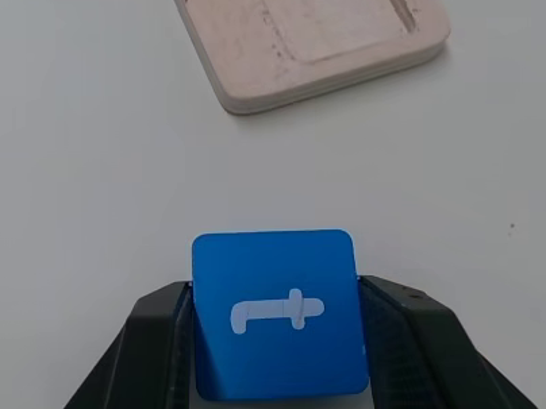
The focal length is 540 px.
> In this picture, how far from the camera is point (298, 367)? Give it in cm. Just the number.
8.9
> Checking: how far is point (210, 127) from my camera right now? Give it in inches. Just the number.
5.0
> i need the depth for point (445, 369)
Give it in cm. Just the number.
6.8
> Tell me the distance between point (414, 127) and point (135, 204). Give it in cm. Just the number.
7.0
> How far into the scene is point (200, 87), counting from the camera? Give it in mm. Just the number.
130
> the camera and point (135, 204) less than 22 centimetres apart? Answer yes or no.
yes
